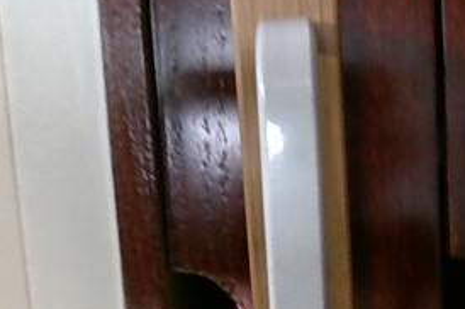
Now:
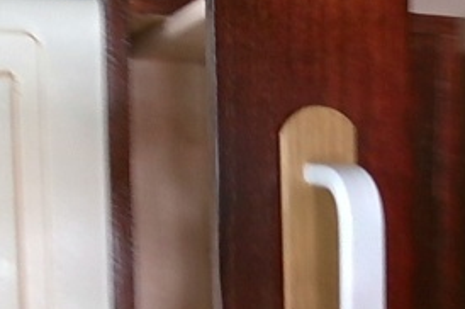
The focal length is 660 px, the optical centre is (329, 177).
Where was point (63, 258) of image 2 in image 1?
[42, 197]
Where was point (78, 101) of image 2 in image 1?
out of view
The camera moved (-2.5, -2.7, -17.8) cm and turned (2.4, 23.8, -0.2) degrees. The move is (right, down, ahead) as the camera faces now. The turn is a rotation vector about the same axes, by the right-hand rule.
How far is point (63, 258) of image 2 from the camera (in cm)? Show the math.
Match in image 1: (42, 197)
Lens distortion: small
Corrected for the turn = (42, 197) rotated by (-2.4, -23.8, 0.2) degrees = (-388, 235)
Disparity in x = -388 - 63 = -451 px
Pixels from centre = -388 - 329 = -717 px
Depth = (focal length * move right - pixels from centre * move ahead) / disparity = (660 * (-2.5) - (-717) * (-17.8)) / (-451) = (-1650 - 12762.6) / (-451) = -14412.6 / (-451) = 32.0 cm
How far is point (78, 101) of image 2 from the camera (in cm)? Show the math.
Match in image 1: out of view, so can't triangulate
Depth ≈ 31.6 cm
